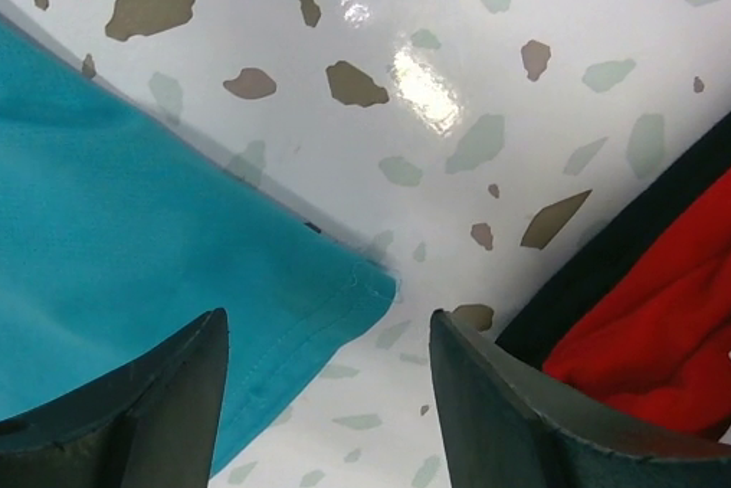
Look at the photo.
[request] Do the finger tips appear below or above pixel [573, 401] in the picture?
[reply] The finger tips appear above pixel [573, 401] in the picture.
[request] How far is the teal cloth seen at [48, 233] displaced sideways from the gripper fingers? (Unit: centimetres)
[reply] Something like 8.6 centimeters to the left.
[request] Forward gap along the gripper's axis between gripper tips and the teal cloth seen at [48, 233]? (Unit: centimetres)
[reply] 3.3 centimeters along the approach axis.
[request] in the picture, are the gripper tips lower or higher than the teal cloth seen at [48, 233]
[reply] The gripper tips are lower in the picture.
